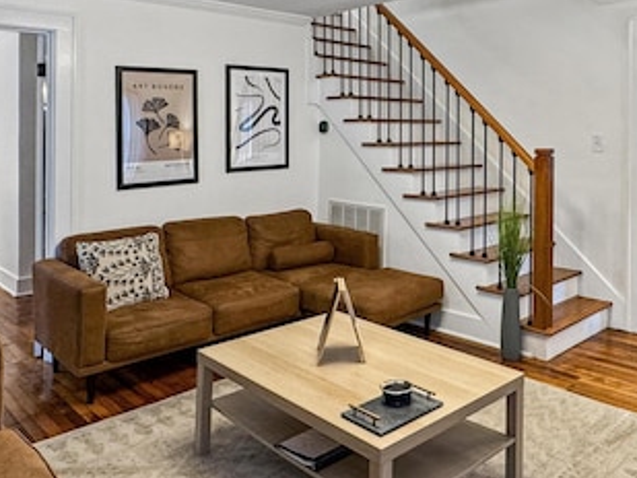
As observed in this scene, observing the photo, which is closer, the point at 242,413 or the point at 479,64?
the point at 242,413

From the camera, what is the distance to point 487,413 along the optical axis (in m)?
3.05

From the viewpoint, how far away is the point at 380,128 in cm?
505

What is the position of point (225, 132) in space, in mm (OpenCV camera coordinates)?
(-682, -834, 5000)

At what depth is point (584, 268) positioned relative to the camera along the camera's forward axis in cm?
452

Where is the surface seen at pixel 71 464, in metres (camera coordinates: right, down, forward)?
(-1.03, 0.96, 2.93)

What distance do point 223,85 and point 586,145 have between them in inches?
110

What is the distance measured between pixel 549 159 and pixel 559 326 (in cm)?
109

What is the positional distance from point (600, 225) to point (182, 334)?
2.97m

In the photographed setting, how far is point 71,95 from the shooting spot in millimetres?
4301

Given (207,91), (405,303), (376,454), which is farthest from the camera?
(207,91)

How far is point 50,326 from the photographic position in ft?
12.7

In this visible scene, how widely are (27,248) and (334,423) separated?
458 centimetres

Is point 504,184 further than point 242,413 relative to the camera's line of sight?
Yes

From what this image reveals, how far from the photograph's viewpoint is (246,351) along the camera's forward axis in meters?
2.86

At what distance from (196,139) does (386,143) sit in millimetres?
1444

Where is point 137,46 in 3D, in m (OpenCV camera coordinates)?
(-1.22, -1.34, 4.53)

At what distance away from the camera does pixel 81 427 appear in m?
3.30

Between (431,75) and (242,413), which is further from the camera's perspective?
(431,75)

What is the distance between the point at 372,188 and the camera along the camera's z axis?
16.3 feet

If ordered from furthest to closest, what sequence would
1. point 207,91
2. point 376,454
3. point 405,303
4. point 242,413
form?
point 207,91
point 405,303
point 242,413
point 376,454

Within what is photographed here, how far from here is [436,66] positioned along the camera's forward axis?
15.6 feet

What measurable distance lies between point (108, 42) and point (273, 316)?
2.14 metres
